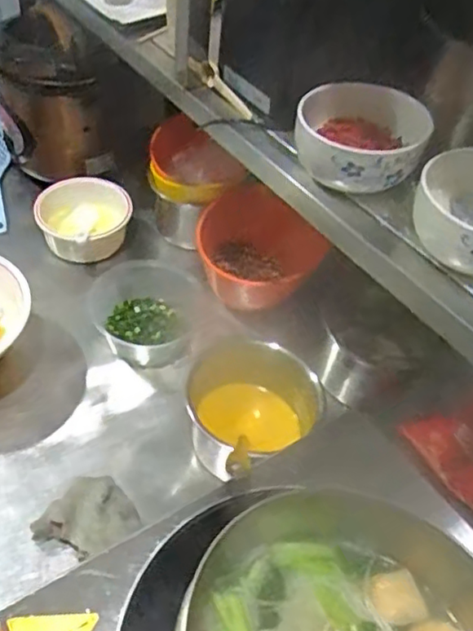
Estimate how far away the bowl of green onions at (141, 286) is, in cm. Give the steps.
Endpoints: (88, 291), (198, 291)
Actual size ≈ 14.0 cm
Size in pixels = 198 - 88 = 110 px
Focal length ≈ 620 px
Depth = focal length · actual size / size in pixels = 620 · 14.0 / 110 = 78.9 cm
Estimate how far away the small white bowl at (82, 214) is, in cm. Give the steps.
Endpoints: (32, 212), (133, 212)
Actual size ≈ 14.5 cm
Size in pixels = 133 - 32 = 101 px
Depth = focal length · actual size / size in pixels = 620 · 14.5 / 101 = 89.0 cm
